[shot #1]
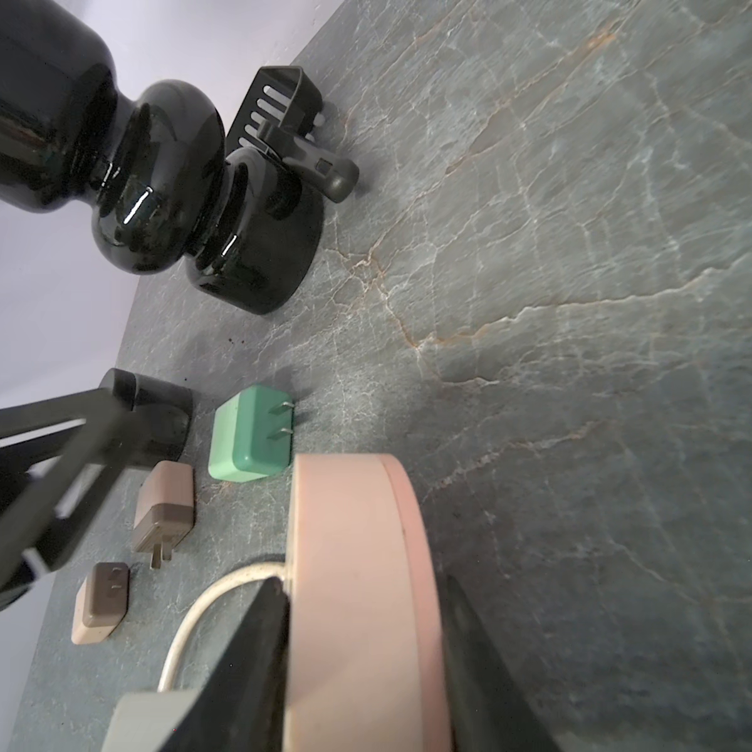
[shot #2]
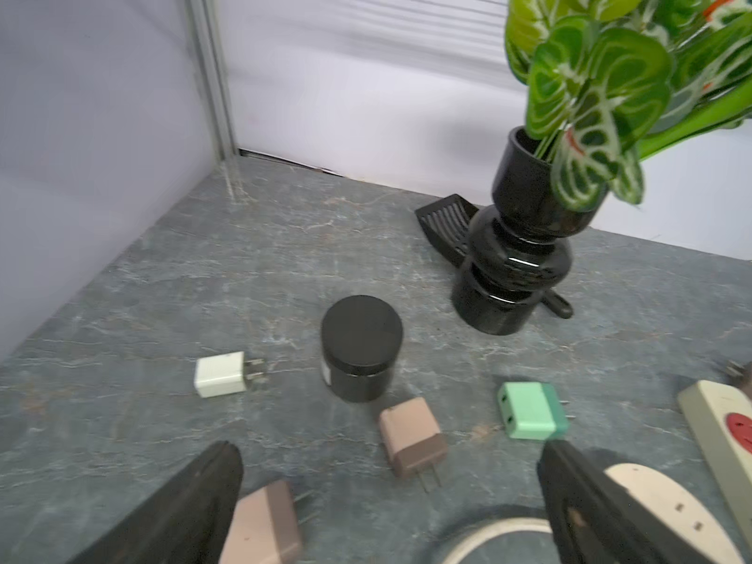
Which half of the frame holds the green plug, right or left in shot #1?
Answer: Left
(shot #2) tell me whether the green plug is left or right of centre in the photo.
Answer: Right
